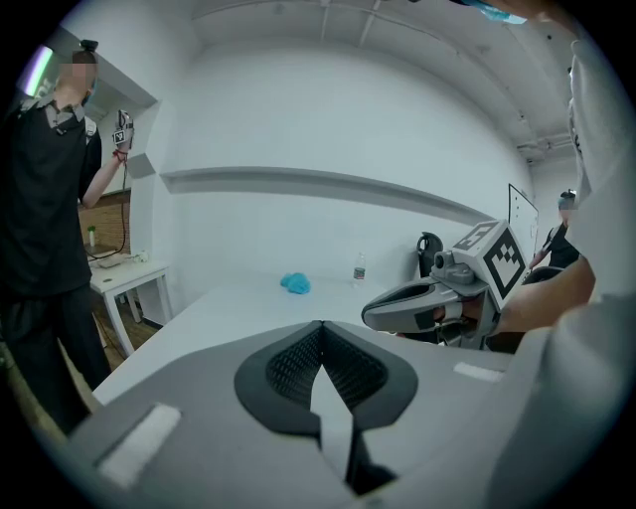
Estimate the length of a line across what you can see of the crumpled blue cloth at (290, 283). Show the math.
Physical size ≈ 16.4 cm
Opposite edges: (280, 283), (309, 283)
Size in pixels = 309 - 280 = 29 px
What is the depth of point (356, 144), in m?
0.909
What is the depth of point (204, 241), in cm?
105.8
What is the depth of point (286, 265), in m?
1.157
